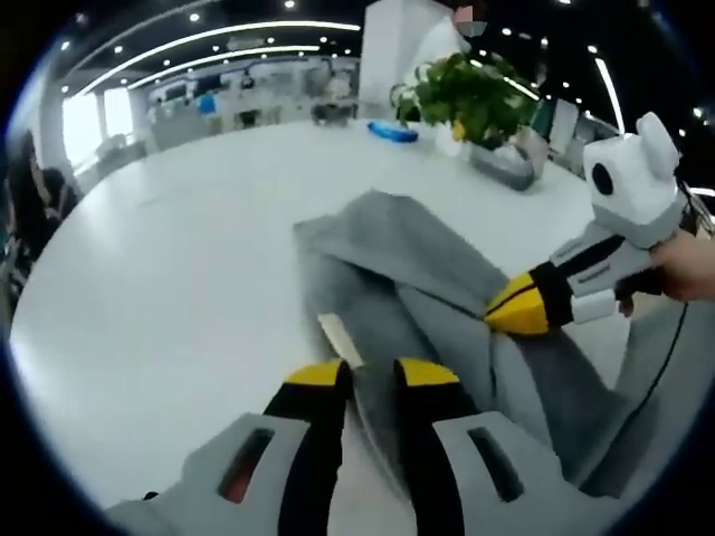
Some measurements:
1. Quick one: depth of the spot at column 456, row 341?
The depth is 13.7 centimetres.
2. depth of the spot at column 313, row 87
Close to 281.2 centimetres.
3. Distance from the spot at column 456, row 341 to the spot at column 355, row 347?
approx 6.3 centimetres
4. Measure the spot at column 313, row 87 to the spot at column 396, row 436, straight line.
About 390.9 centimetres.
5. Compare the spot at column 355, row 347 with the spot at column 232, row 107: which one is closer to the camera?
The spot at column 355, row 347.
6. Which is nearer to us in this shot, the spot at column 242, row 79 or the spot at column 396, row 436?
It's the spot at column 396, row 436.
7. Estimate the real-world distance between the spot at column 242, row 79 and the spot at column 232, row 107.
roughly 258.5 centimetres
